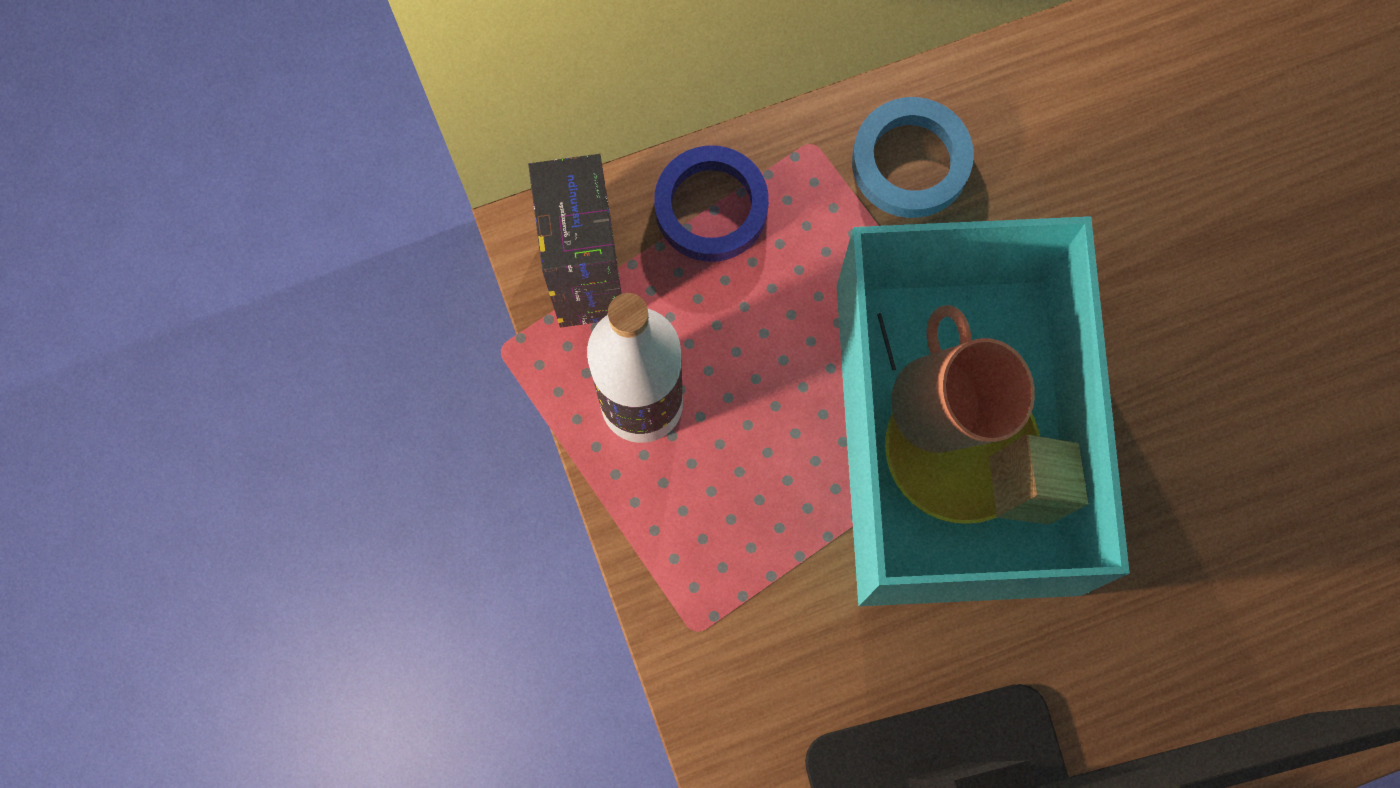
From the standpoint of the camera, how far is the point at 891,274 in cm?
147.0

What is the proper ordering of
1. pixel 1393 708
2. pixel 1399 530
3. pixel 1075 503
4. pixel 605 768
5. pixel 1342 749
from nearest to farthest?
pixel 1342 749 < pixel 1393 708 < pixel 1075 503 < pixel 1399 530 < pixel 605 768

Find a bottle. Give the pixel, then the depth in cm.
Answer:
(636, 370), 127.5 cm

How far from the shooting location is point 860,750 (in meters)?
1.413

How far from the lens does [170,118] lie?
2.457 meters

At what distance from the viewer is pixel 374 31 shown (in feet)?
8.169

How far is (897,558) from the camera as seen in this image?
1.457 meters

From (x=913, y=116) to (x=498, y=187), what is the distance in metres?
0.890

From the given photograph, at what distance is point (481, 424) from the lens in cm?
234.9

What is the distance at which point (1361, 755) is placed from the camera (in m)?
1.422

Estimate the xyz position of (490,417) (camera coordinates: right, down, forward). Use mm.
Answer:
(-305, 34, 2352)

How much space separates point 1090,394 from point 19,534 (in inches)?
64.00

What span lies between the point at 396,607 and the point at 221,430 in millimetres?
369

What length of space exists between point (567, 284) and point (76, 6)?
149.2 cm

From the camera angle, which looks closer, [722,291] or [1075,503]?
[1075,503]

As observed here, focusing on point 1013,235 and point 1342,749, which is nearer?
point 1342,749

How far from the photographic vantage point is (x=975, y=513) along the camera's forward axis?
1.445 metres

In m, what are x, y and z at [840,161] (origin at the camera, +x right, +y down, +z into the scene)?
(0.135, -0.223, 1.548)
